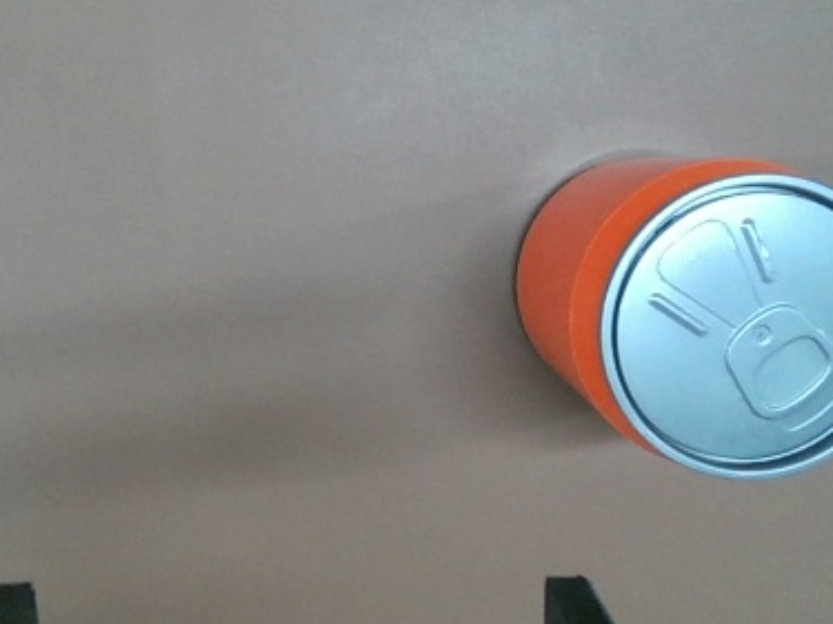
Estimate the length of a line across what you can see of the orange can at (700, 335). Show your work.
True size ≈ 16.2 cm
Edge pixels: (655, 450), (770, 163)
Size in the image = √((770 − 655)² + (450 − 163)²) = 309 px
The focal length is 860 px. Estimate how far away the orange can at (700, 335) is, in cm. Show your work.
Distance = focal length × true size / size in the image = 860 × 16.2 / 309 = 45.1 cm
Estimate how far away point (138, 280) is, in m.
0.660
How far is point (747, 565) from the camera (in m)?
0.682
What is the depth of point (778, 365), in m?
0.456
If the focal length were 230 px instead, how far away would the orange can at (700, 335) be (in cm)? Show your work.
Distance = focal length × true size / size in the image = 230 × 16.2 / 309 = 12.1 cm
